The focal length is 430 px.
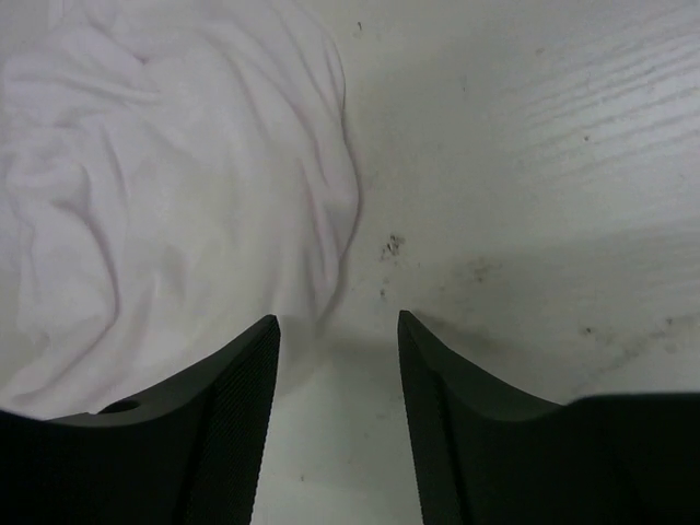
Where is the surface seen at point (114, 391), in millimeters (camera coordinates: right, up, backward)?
(-141, -74, -253)

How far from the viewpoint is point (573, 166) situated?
0.122 m

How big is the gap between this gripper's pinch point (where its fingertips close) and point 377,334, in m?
0.022

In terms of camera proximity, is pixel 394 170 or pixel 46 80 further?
pixel 46 80

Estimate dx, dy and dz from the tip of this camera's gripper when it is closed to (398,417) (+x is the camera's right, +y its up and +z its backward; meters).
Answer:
(0.023, -0.038, -0.014)

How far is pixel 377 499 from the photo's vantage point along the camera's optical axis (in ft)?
0.567

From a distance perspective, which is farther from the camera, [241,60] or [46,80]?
[46,80]

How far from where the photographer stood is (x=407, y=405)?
12.8cm

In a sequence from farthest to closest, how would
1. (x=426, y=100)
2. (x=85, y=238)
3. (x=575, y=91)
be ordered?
(x=85, y=238)
(x=426, y=100)
(x=575, y=91)

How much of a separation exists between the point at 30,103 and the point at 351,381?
28.3 cm

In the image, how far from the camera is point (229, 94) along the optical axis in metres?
0.189

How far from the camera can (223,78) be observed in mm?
190

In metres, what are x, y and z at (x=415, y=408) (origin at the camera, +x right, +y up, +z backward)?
(0.016, -0.037, -0.112)

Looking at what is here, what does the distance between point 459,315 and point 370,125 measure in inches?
2.93

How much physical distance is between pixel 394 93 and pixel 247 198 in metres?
0.080

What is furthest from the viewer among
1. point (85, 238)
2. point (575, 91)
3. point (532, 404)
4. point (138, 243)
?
point (85, 238)

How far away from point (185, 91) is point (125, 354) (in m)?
0.150

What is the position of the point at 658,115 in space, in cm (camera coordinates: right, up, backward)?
(8.0, 3.9, -11.1)

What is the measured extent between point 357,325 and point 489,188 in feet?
0.233

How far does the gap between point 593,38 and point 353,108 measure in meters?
0.077

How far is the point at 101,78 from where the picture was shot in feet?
0.785

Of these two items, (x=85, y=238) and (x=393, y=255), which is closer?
(x=393, y=255)

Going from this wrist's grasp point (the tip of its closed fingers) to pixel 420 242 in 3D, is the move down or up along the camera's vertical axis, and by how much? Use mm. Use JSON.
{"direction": "up", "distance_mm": 28}

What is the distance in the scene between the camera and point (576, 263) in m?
0.125

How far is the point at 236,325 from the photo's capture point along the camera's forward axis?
0.660ft

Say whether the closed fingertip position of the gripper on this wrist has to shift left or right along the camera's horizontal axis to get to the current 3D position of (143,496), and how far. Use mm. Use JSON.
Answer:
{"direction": "left", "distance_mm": 24}

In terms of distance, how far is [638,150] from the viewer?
4.49 inches
